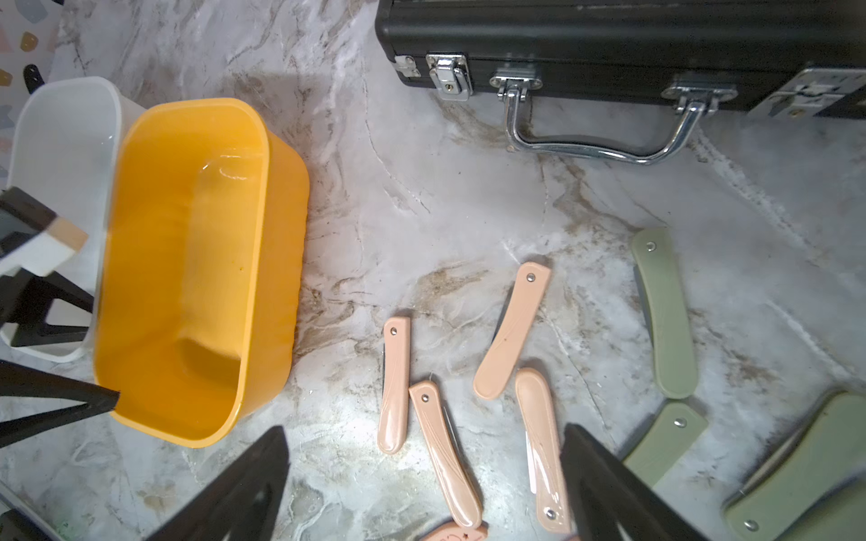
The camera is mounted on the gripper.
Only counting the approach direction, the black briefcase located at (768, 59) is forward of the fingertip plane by 0.112 m.
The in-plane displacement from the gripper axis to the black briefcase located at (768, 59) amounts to 0.163 m right and 0.107 m up.
